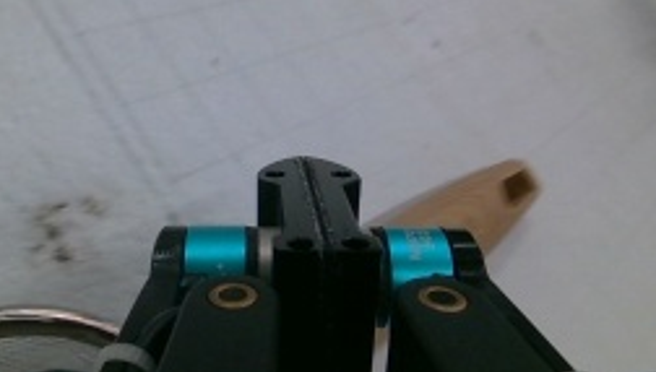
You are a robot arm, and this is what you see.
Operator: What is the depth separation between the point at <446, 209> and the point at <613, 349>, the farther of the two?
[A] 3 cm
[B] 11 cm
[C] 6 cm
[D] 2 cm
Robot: A
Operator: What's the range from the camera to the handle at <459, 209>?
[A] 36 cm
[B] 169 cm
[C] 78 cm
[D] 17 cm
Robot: D
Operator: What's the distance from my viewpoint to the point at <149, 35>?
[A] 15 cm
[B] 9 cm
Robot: A
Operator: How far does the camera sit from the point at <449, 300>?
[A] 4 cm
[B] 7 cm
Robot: B
